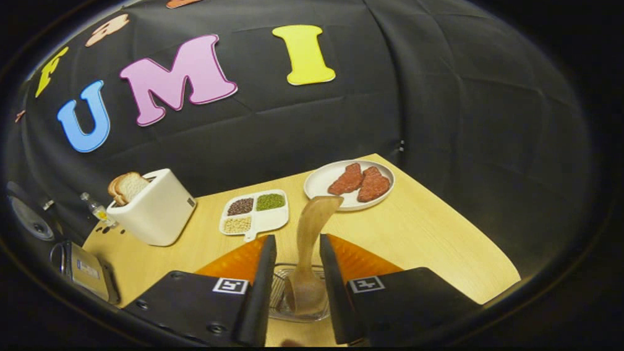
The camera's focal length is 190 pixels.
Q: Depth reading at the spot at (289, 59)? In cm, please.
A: 42.6 centimetres
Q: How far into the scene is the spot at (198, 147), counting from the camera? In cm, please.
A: 48.4 centimetres
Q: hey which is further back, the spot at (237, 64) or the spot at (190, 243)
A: the spot at (237, 64)
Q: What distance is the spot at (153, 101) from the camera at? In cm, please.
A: 35.1 centimetres
